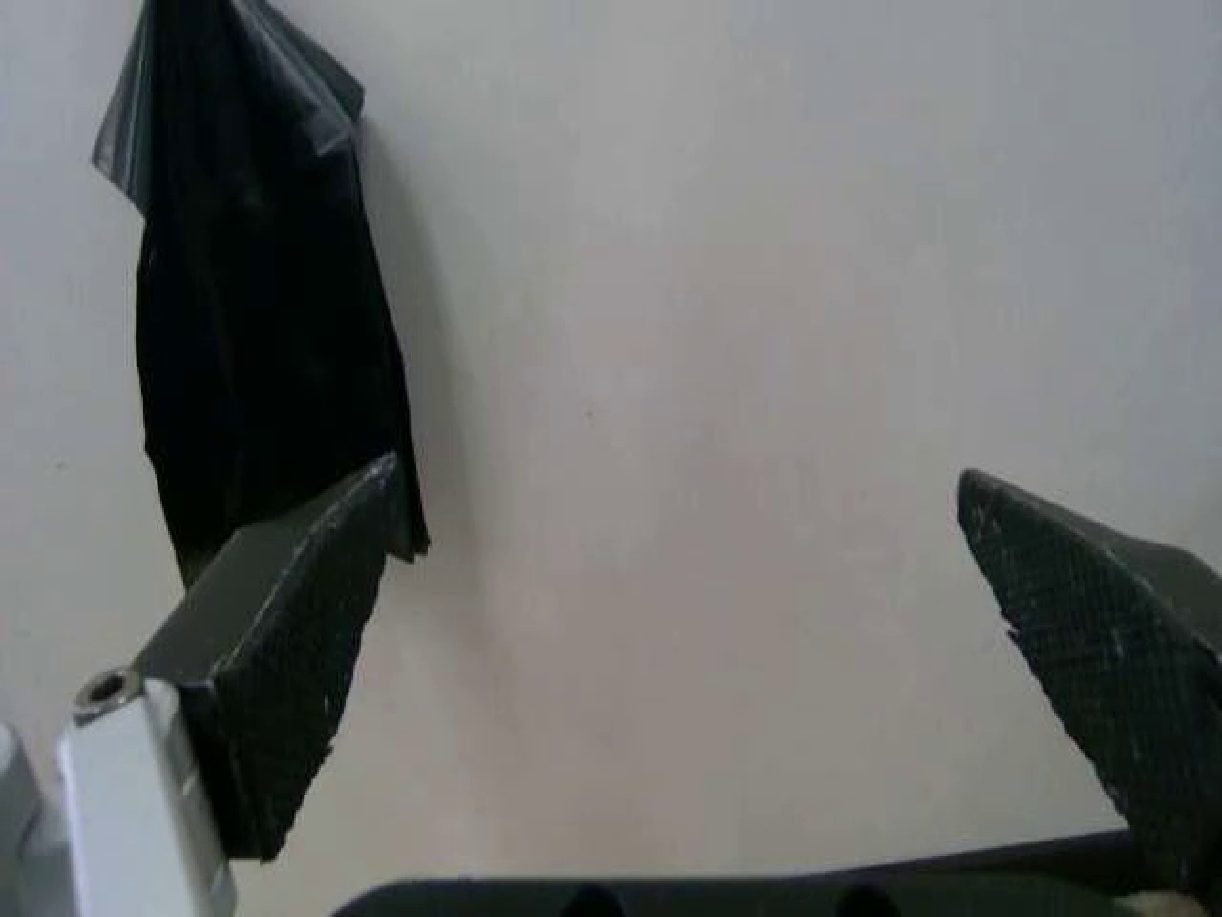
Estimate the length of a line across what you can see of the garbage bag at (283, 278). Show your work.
Actual size ≈ 17.1 cm
Edges: (138, 300), (377, 265)
Apparent size = √((377 − 138)² + (300 − 265)²) = 242 px
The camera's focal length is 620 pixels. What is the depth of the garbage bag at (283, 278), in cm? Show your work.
Distance from the camera = focal length × actual size / apparent size = 620 × 17.1 / 242 = 43.8 cm
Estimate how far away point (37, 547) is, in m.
0.59
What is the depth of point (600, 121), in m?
0.46
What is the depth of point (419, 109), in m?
0.47
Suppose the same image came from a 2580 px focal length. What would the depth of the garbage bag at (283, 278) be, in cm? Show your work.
Distance from the camera = focal length × actual size / apparent size = 2580 × 17.1 / 242 = 182.3 cm
